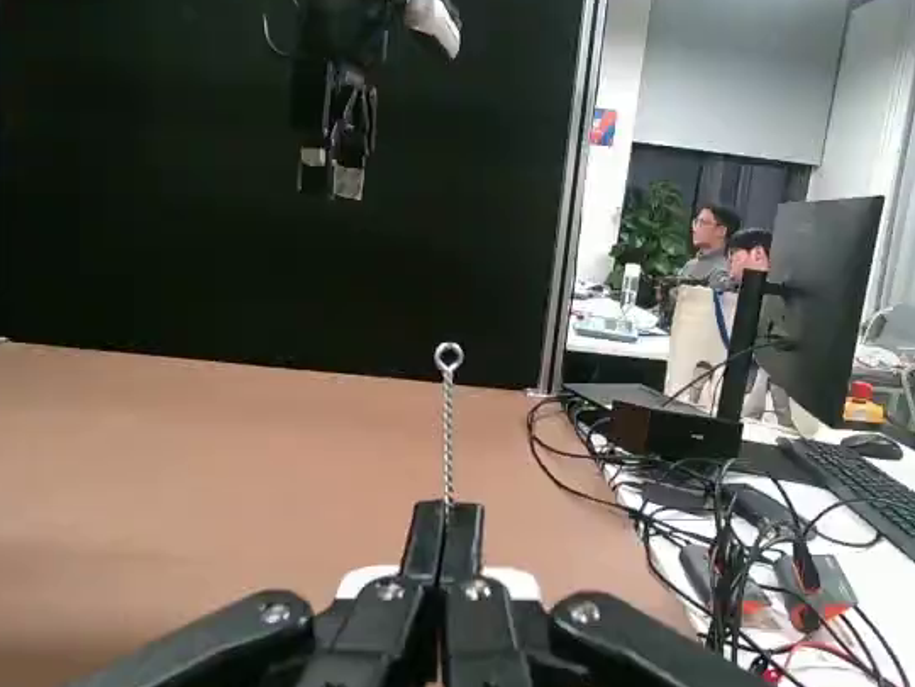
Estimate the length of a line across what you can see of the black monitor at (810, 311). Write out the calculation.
True span ≈ 31.5 cm
Endpoints: (794, 399), (831, 200)
Span in the image = √((831 - 794)² + (399 - 200)²) = 202 px
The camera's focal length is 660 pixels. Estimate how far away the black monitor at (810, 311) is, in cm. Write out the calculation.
Distance = focal length × true span / span in the image = 660 × 31.5 / 202 = 102.9 cm
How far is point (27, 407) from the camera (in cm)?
96.6
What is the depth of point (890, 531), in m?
0.868
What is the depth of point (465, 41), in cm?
126.0
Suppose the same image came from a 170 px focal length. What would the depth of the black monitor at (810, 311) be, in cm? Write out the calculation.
Distance = focal length × true span / span in the image = 170 × 31.5 / 202 = 26.5 cm
